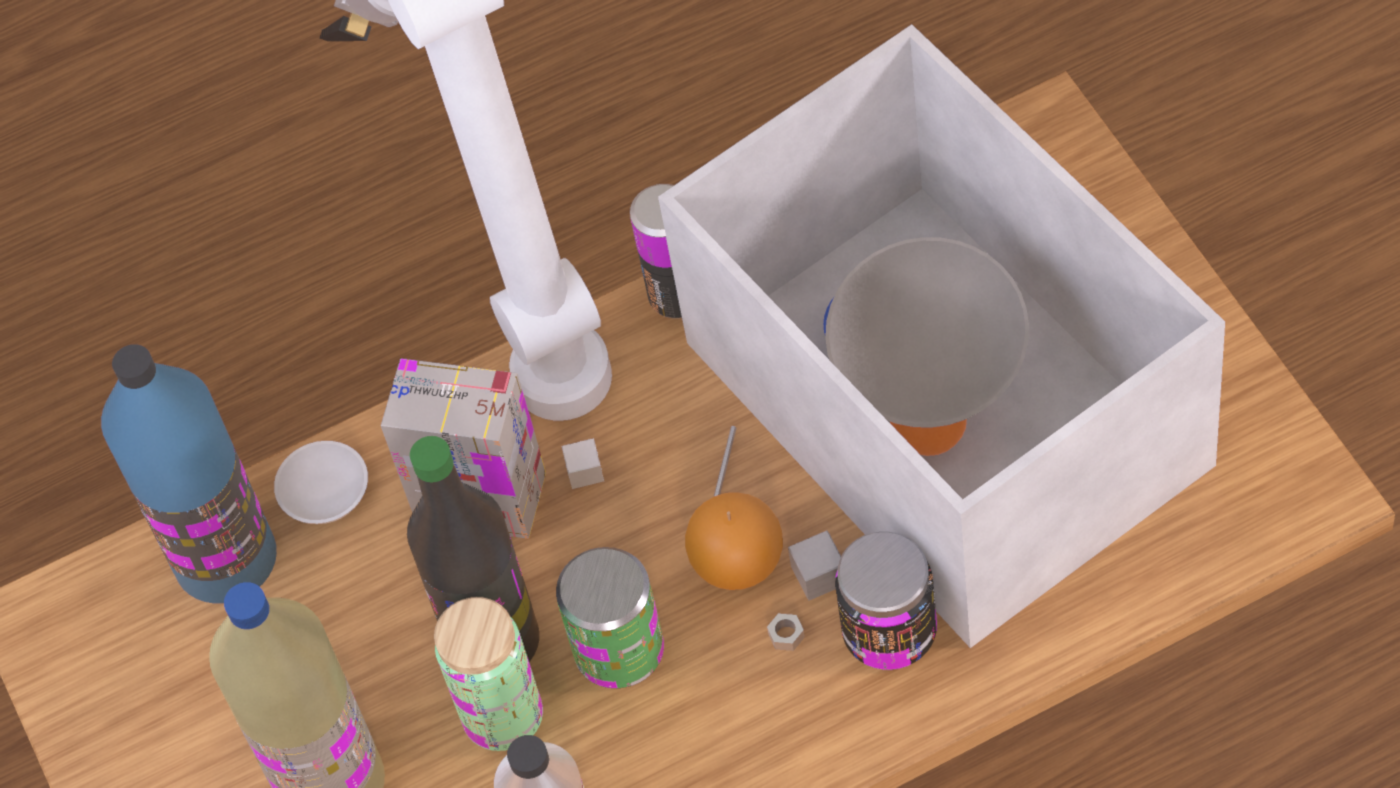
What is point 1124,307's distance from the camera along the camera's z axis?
8.537ft

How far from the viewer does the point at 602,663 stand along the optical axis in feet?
8.434

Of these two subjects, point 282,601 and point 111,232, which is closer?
point 282,601

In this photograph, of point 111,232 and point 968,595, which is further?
point 111,232

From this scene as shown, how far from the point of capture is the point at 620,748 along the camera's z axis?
101.74 inches

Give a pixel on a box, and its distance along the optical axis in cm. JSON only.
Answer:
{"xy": [471, 431], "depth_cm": 256.2}

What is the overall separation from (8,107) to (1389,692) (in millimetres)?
1788

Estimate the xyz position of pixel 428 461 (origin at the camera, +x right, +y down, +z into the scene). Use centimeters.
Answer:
(-20.0, 5.0, 238.8)

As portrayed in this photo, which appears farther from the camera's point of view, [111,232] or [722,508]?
[111,232]

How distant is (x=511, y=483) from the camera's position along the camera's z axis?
2.613m

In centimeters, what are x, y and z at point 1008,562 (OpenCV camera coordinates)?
(24.0, 13.1, 252.9)

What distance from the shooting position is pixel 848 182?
2744mm

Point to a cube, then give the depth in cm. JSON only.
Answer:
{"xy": [582, 463], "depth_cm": 269.3}

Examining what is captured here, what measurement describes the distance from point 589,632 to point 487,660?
0.097m

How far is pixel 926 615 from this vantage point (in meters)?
2.546

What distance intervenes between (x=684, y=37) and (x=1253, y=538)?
146.2cm

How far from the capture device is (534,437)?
266.8 cm

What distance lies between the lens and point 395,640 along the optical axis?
8.713 feet

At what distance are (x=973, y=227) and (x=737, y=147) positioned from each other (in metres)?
0.274
